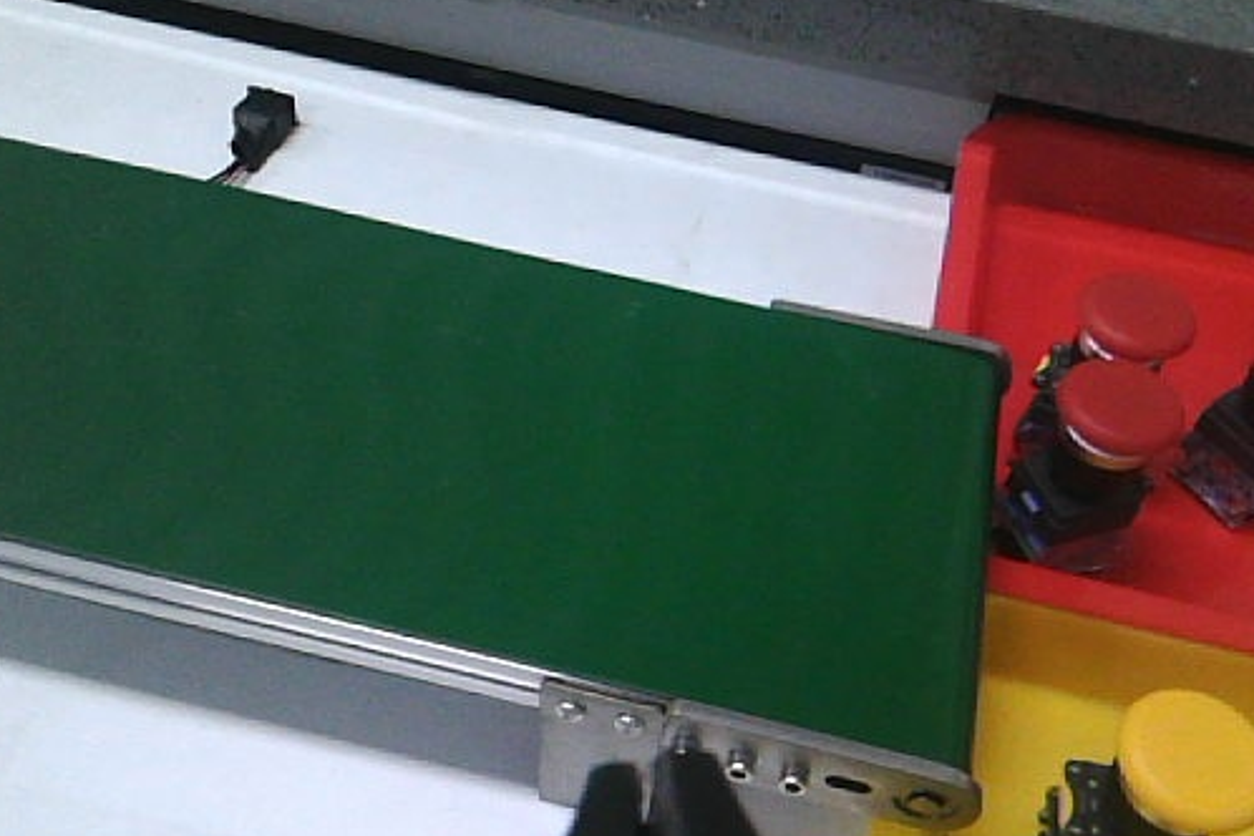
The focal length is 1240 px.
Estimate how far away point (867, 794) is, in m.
0.32
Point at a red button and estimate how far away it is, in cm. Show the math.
Location: (1139, 318)
Endpoints: (1081, 317), (1194, 317)
Span in the image = 1194 - 1081 = 113 px
Actual span ~ 3.6 cm
Distance from the camera = focal length * actual span / span in the image = 1240 * 3.6 / 113 = 39.5 cm
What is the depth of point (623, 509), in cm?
34.7
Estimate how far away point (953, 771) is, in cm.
30.5
